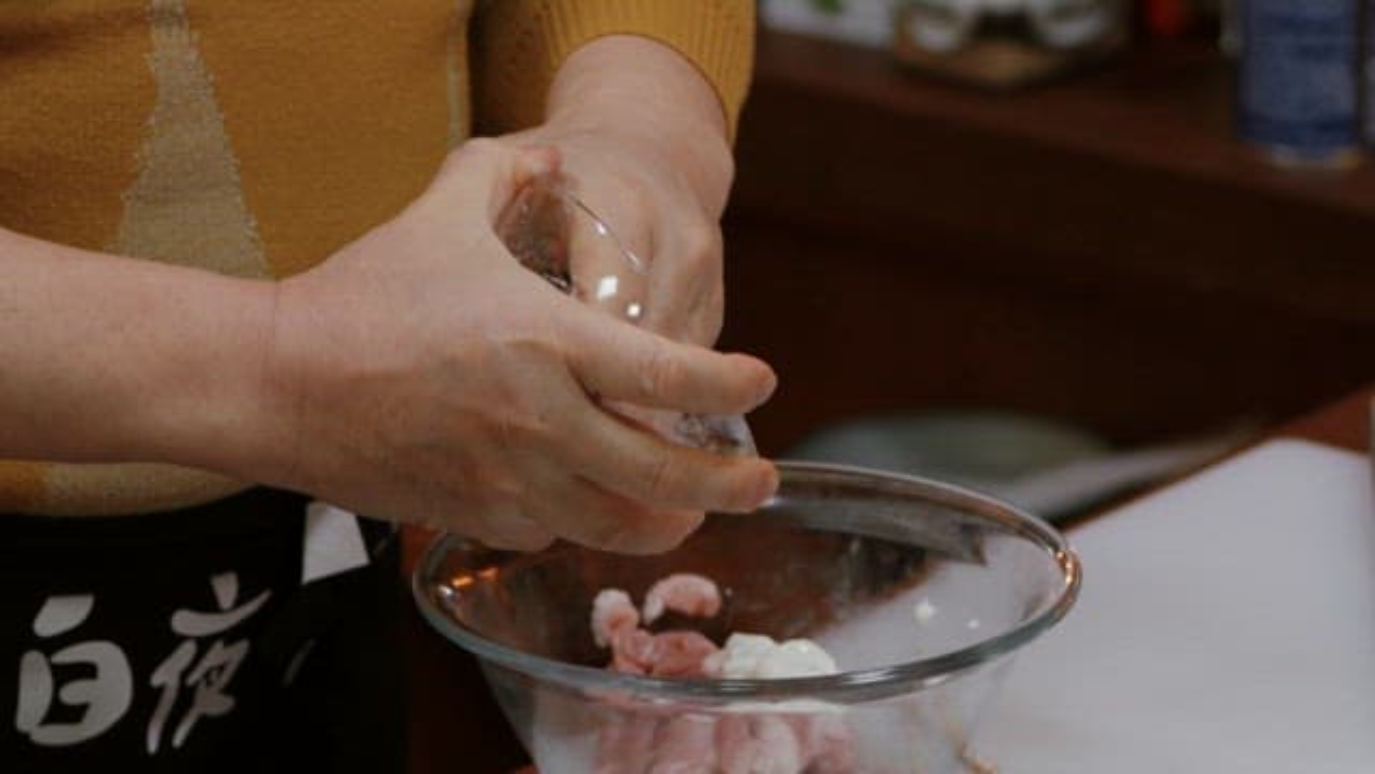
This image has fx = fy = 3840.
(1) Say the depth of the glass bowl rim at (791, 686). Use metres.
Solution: 1.266 m.
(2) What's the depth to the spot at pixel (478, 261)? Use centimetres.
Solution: 126.8 cm.
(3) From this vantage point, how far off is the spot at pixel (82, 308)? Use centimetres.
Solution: 129.2 cm.
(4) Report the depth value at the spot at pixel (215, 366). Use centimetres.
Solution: 128.5 cm.
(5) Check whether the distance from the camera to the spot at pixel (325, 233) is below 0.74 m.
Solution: No.
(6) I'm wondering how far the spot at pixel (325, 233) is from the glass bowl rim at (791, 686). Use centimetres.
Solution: 36.1 cm.
